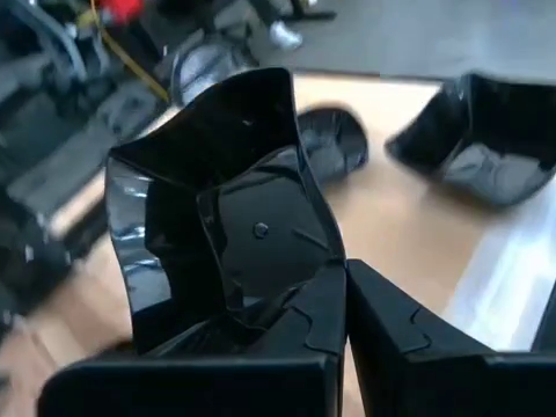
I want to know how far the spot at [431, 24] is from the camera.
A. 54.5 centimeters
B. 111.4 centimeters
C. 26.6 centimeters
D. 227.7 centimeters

D

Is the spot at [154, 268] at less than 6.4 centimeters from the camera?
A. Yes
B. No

B

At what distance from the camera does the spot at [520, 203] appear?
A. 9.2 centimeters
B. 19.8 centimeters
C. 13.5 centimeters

B

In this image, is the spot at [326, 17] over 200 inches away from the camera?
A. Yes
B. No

B

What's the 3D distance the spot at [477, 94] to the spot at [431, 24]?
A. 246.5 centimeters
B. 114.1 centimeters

A

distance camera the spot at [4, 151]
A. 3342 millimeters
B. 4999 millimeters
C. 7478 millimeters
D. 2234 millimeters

A

